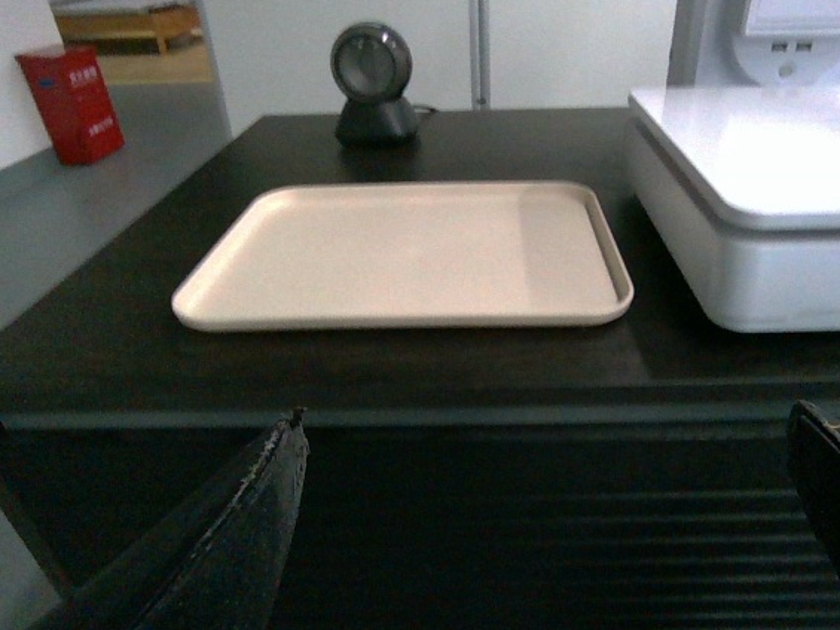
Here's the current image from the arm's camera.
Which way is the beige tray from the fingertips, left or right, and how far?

7.0 cm left.

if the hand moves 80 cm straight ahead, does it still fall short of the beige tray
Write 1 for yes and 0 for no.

0

